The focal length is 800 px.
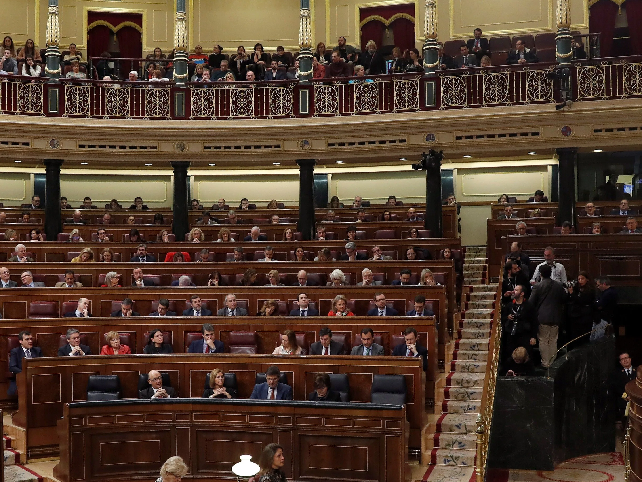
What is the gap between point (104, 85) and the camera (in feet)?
44.0

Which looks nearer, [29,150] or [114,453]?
[114,453]

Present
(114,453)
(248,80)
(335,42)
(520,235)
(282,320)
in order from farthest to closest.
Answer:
(335,42) > (248,80) > (520,235) > (282,320) > (114,453)

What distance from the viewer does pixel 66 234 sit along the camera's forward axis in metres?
12.7

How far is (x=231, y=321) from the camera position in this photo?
843 centimetres

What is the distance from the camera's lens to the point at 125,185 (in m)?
16.3

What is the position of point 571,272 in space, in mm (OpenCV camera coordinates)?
(3339, 437, 10937)

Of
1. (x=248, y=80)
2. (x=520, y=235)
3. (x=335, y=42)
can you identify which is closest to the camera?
(x=520, y=235)

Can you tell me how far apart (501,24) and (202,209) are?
6965 mm

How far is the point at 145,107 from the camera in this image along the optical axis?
1359 centimetres

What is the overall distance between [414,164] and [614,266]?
5.03 m

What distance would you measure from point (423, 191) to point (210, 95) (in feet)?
16.1

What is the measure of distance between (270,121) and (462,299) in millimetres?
4805

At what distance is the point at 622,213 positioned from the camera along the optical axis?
12.7 meters

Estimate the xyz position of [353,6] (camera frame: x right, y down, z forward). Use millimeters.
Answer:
(653, -4828, 16823)

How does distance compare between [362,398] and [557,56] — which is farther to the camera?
[557,56]

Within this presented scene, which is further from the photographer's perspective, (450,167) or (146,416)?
(450,167)

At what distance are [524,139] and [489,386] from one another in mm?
6106

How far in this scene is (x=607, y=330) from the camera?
10.0 metres

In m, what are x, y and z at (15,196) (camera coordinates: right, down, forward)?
(-6.13, -0.89, 15.64)

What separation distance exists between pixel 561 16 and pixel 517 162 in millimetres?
3392

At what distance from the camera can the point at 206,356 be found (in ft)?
24.4

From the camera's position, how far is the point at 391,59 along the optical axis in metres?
14.3
